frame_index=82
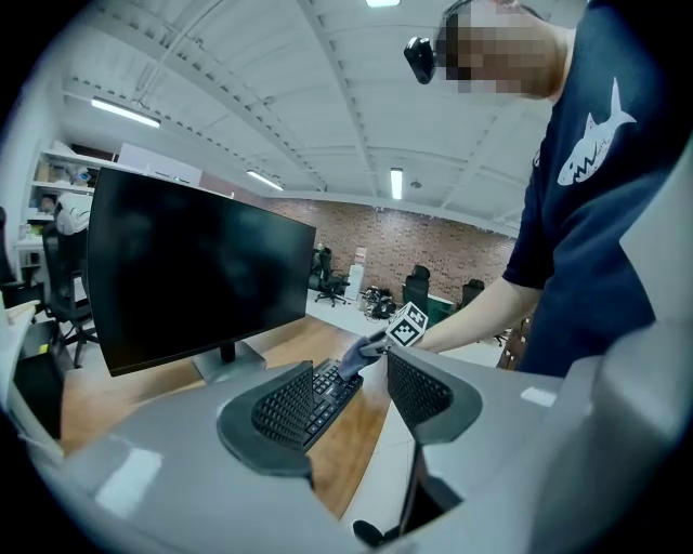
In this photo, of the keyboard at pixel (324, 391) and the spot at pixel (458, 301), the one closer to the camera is the keyboard at pixel (324, 391).
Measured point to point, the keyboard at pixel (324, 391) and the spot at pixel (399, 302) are 393 centimetres apart.
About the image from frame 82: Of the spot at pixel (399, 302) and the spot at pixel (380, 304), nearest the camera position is the spot at pixel (380, 304).
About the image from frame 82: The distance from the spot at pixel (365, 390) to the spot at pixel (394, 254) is 385 centimetres.
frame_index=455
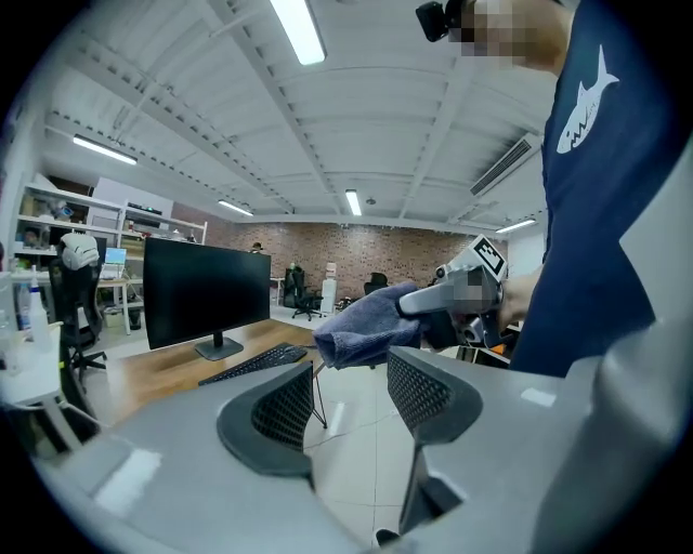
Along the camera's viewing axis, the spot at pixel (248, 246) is 496 centimetres out.
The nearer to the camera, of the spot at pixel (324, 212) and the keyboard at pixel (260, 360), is the keyboard at pixel (260, 360).
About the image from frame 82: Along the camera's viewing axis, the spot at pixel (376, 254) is 414 centimetres out.
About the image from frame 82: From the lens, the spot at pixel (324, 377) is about 43 centimetres away.
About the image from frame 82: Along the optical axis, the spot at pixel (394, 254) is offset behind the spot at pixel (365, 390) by 360 centimetres.
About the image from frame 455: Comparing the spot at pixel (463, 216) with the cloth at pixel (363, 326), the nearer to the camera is the cloth at pixel (363, 326).
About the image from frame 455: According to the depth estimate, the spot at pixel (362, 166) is 250 centimetres from the camera.
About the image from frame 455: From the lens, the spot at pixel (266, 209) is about 470 centimetres away.
